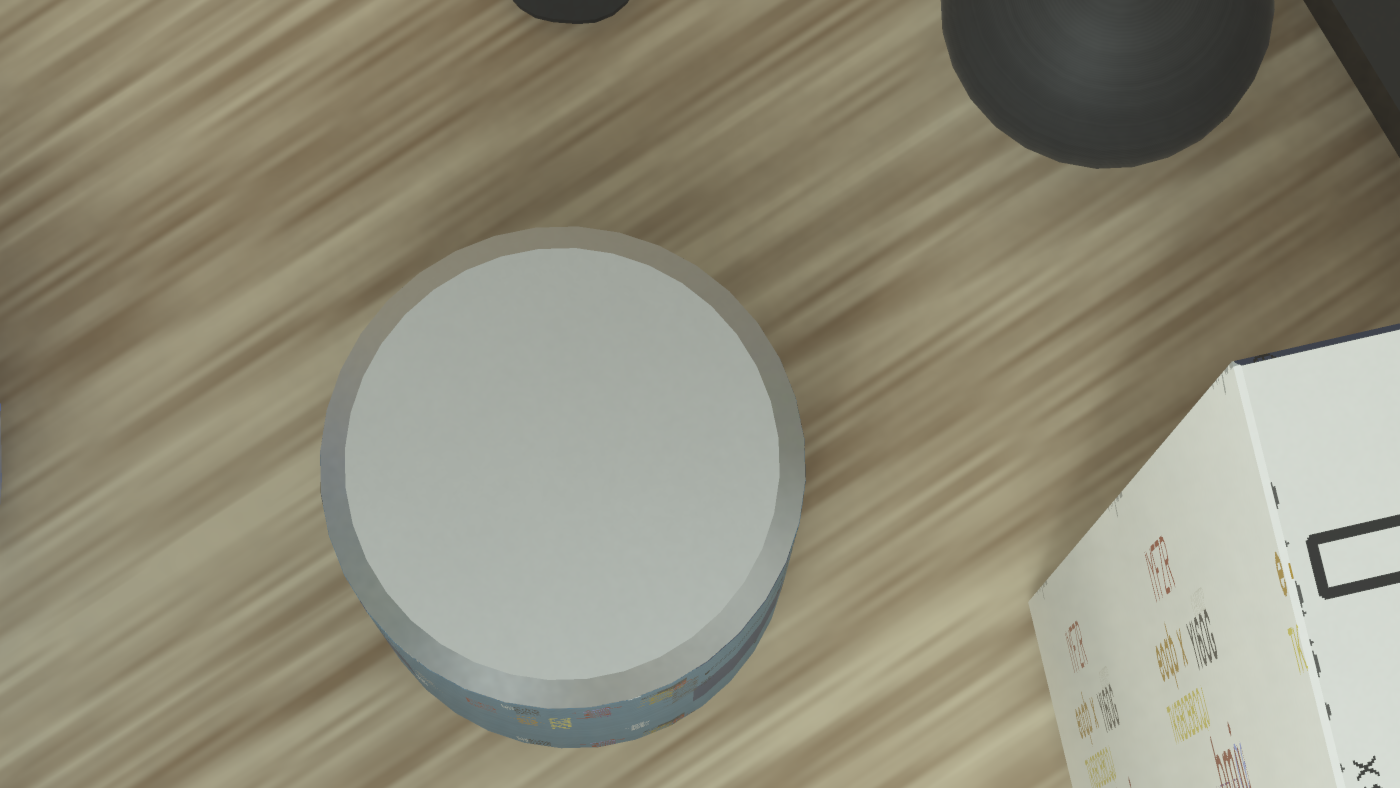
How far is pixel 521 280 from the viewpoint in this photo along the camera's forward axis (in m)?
0.734

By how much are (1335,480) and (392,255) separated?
33.6cm

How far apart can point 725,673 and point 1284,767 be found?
0.237 m

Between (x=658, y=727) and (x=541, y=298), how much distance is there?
115 millimetres

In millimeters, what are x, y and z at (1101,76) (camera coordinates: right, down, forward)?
(67, -53, 799)

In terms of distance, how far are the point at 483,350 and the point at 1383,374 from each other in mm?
224

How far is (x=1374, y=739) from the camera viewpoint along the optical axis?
0.532 meters

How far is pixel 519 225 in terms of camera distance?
0.846 metres

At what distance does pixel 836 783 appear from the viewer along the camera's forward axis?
83.4 centimetres

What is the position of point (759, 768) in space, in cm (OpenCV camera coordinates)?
(1.0, 6.5, 83.4)

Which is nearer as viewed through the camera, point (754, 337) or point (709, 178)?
point (754, 337)

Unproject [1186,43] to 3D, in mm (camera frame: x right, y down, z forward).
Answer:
(81, -58, 799)

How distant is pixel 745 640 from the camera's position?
0.768 metres

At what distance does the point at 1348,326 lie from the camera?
33.28 inches

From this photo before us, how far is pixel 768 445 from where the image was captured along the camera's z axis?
2.398 ft

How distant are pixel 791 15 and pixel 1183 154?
0.073 meters

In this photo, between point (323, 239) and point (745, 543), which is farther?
point (323, 239)

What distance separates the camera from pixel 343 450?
2.396 feet

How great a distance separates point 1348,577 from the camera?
53.4 cm

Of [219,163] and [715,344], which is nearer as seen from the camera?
[715,344]

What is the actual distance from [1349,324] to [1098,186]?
0.165 ft
